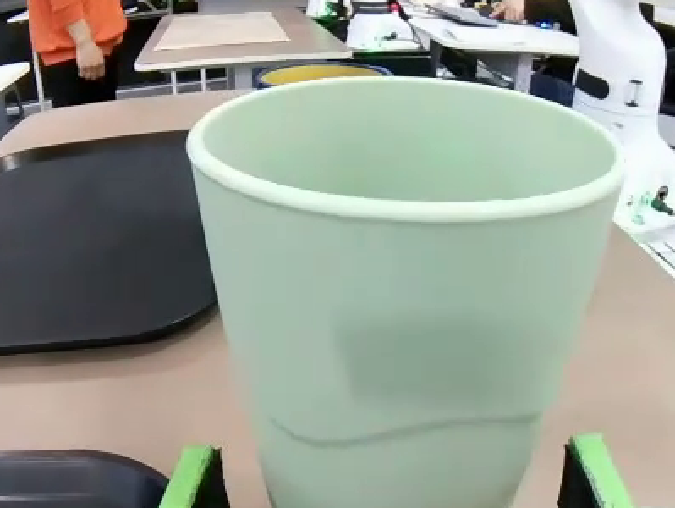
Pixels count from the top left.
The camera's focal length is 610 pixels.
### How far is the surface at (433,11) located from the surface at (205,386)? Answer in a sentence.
From the surface at (433,11) to the surface at (205,386) it is 233.2 cm.

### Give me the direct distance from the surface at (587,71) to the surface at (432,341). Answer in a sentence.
Taking depth into account, the surface at (587,71) and the surface at (432,341) are 70.1 cm apart.

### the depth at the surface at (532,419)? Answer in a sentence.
The surface at (532,419) lies at roughly 11.6 cm from the camera.

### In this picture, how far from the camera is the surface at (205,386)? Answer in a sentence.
The depth of the surface at (205,386) is 28.5 cm.

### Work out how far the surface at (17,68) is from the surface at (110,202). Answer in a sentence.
The distance of the surface at (17,68) from the surface at (110,202) is about 92.5 cm.

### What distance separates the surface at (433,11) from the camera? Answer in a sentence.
The distance from the camera to the surface at (433,11) is 232.4 cm.

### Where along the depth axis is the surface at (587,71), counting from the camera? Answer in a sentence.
The picture puts the surface at (587,71) at a depth of 68.6 cm.

